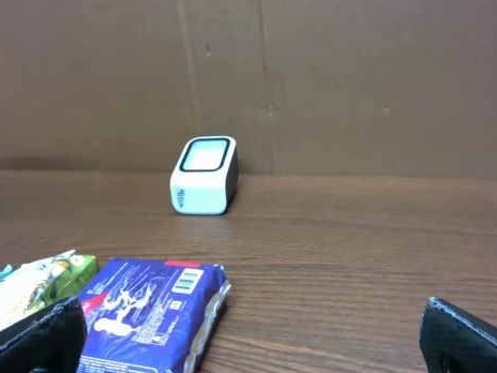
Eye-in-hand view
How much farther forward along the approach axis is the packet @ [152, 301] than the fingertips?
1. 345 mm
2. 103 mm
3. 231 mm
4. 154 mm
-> 4
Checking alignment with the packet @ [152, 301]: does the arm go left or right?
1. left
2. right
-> 1
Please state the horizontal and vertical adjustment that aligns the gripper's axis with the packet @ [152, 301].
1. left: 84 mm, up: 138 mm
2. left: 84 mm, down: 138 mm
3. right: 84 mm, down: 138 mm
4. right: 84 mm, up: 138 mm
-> 2
